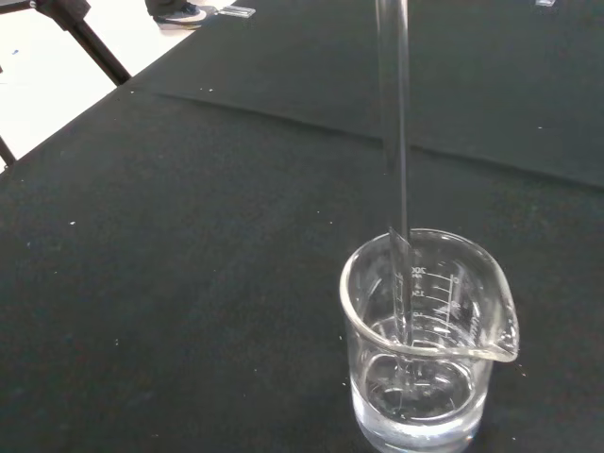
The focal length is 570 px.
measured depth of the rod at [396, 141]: 46.7 cm
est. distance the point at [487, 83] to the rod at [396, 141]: 12.0 cm
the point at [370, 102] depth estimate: 51.7 cm
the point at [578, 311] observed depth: 33.6 cm
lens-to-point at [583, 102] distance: 48.7 cm
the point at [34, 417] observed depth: 31.9 cm
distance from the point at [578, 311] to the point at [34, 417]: 31.1 cm
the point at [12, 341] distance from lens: 35.8 cm
